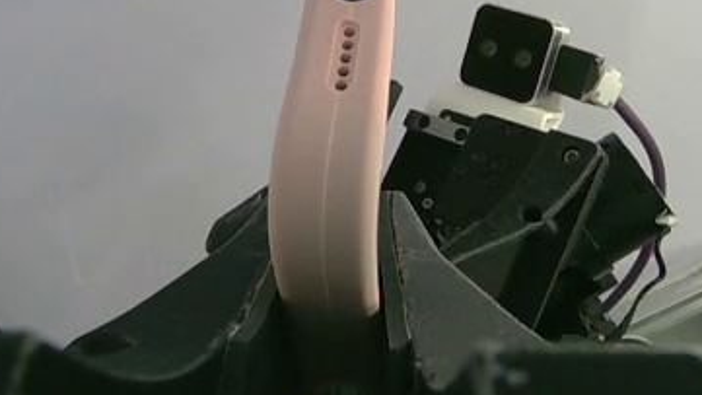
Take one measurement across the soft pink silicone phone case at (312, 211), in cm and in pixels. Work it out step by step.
Actual size ≈ 1.1 cm
Edges: (268, 210), (375, 213)
Size in the image = sqrt((375 - 268)^2 + (213 - 210)^2) = 107 px
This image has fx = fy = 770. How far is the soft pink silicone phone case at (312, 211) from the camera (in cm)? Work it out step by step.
Depth = focal length * actual size / size in the image = 770 * 1.1 / 107 = 7.9 cm
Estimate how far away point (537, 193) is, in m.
0.285
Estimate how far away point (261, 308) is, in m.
0.087
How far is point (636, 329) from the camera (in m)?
0.870
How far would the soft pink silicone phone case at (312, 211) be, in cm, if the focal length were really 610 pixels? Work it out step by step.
Depth = focal length * actual size / size in the image = 610 * 1.1 / 107 = 6.3 cm
